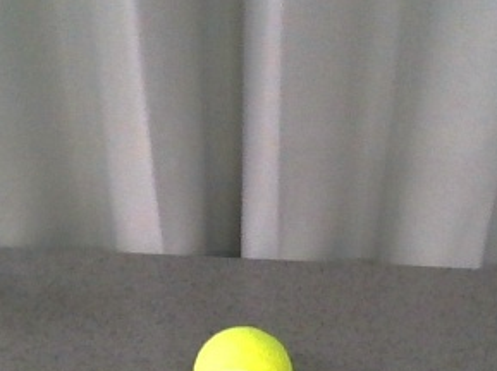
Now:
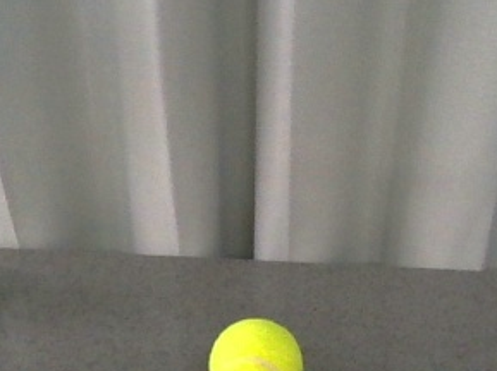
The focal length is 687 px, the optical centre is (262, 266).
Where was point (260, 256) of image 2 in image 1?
[248, 254]
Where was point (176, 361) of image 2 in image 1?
[158, 370]
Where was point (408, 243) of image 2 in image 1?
[403, 239]
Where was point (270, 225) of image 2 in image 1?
[258, 223]
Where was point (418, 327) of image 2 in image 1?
[414, 330]
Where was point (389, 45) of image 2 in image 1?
[383, 33]
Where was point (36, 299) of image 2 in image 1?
[11, 303]
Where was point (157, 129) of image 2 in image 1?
[138, 122]
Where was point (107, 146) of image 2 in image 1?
[85, 140]
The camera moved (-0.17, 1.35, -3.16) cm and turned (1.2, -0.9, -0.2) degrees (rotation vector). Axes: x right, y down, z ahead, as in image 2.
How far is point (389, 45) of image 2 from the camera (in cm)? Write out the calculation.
In image 1: (383, 33)
Lens distortion: small
Corrected for the turn = (383, 33) rotated by (-1.2, 0.9, 0.2) degrees = (394, 49)
Disparity in x = 394 − 389 = 5 px, too small to triangulate
Estimated depth ≈ 60.9 cm
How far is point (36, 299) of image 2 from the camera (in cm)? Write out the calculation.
In image 1: (11, 303)
Lens distortion: small
Corrected for the turn = (11, 303) rotated by (-1.2, 0.9, 0.2) degrees = (23, 316)
Disparity in y = 316 − 299 = 17 px
Pixels from centre = 316 − 266 = 50 px
Depth = (focal length × move down − pixels from centre × move ahead) ÷ disparity = (687 × 1.35 − 50 × (-3.16)) ÷ 17 = (927.45 − (-158)) ÷ 17 = 1085.45 ÷ 17 = 63.9 cm
